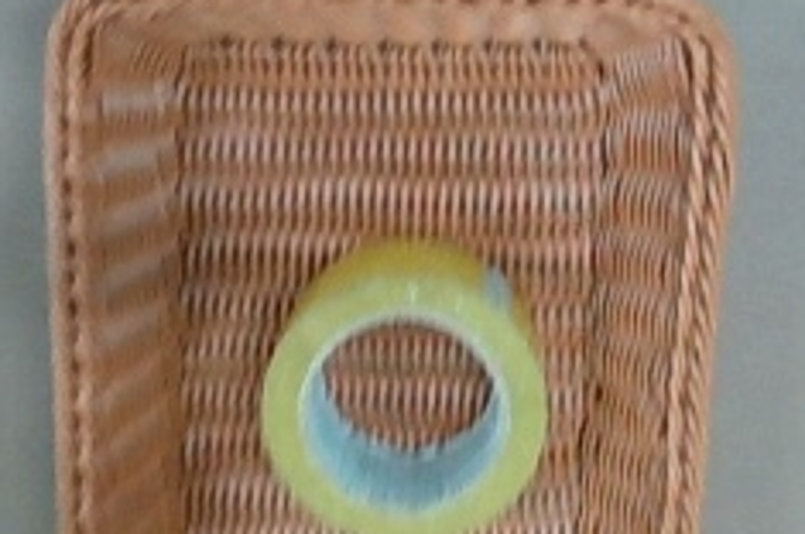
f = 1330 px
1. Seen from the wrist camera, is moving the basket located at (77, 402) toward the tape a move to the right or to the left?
right
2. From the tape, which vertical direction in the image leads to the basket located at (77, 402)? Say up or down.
up
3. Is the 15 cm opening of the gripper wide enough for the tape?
yes
